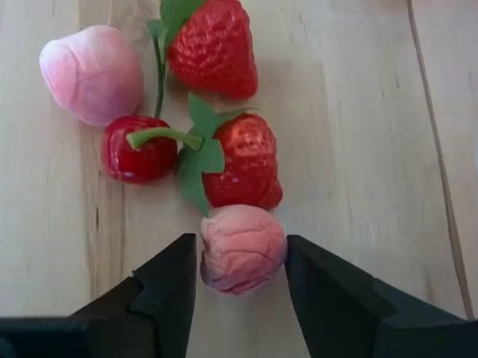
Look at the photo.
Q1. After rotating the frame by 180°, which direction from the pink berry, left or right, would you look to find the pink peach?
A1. right

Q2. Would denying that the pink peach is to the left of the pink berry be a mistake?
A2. yes

